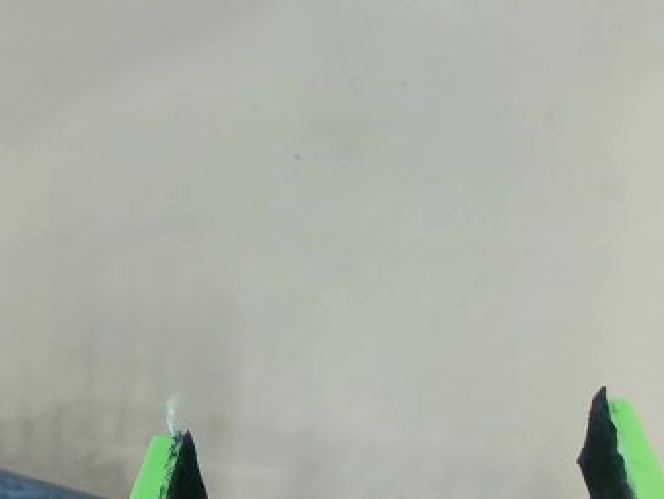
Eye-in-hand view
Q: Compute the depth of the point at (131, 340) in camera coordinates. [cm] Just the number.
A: 29.1
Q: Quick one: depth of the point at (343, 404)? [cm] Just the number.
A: 27.7
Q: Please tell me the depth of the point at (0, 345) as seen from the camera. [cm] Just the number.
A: 30.4
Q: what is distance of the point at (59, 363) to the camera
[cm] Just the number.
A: 29.8
